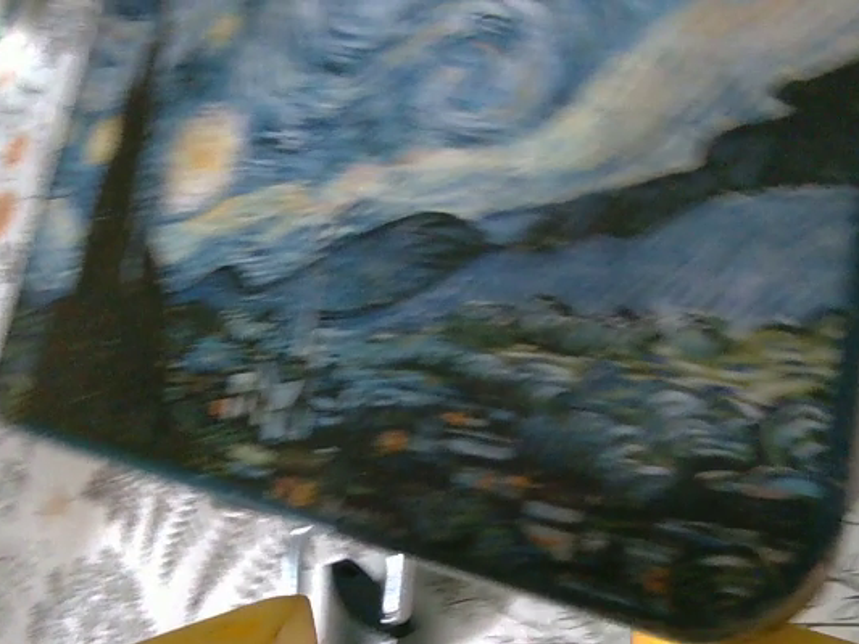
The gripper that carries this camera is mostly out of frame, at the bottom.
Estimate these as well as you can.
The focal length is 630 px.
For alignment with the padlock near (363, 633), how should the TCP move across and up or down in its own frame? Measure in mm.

You'd move 26 millimetres left and 48 millimetres down.

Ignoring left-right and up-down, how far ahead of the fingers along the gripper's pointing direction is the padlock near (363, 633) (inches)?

Close to 1.7 inches.

